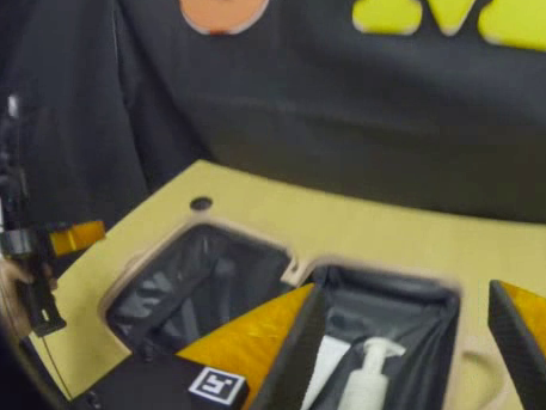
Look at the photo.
Pick the nearer of point [537, 323] and point [404, 14].
(A) point [404, 14]
(B) point [537, 323]
(B)
Work out which of point [419, 66] and point [121, 324] is closer to the camera.
(A) point [419, 66]
(B) point [121, 324]
(B)
I'd like the distance from the camera to point [519, 267].
(A) 0.511 metres
(B) 0.739 metres
(A)
Depth estimate for point [523, 160], please.
(A) 0.571 metres
(B) 0.911 metres
(C) 2.316 metres
(D) 1.453 metres
(A)
depth of point [519, 0]
(A) 0.896 metres
(B) 0.427 metres
(B)
Tell me the distance between point [419, 66] and point [121, 324].
(A) 0.309 metres
(B) 0.155 metres
(C) 1.240 metres
(D) 0.619 metres
(D)
